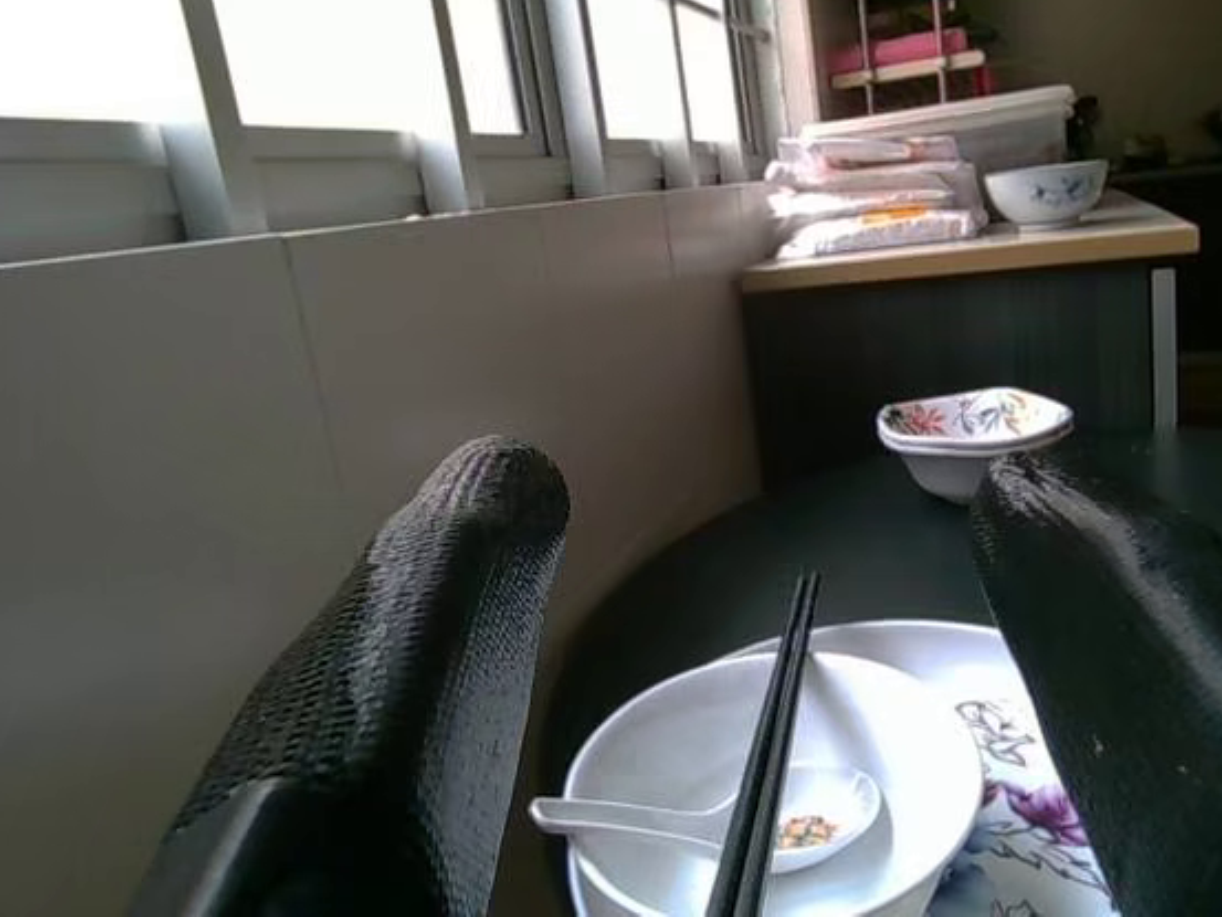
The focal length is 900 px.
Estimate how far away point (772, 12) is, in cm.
126.2
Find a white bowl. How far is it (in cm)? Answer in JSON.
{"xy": [1044, 197], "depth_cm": 84.8}
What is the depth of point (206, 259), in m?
0.318
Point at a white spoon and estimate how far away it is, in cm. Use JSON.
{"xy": [836, 794], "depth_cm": 31.2}
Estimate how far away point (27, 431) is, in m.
0.260
